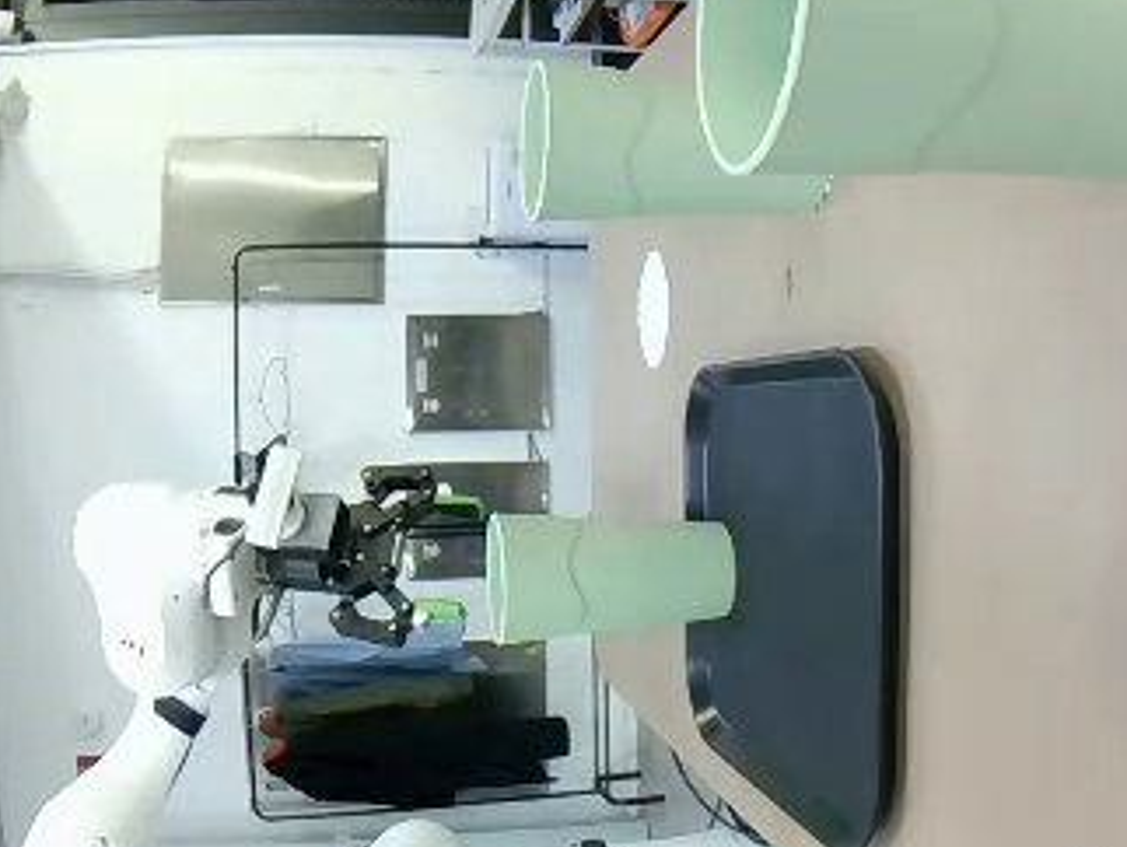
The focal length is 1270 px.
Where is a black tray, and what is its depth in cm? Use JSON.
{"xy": [789, 439], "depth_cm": 73.0}
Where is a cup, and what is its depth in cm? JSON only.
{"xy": [890, 22], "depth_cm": 27.8}
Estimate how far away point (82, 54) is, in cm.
398.8
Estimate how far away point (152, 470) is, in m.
4.17
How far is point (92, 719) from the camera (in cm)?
415.7
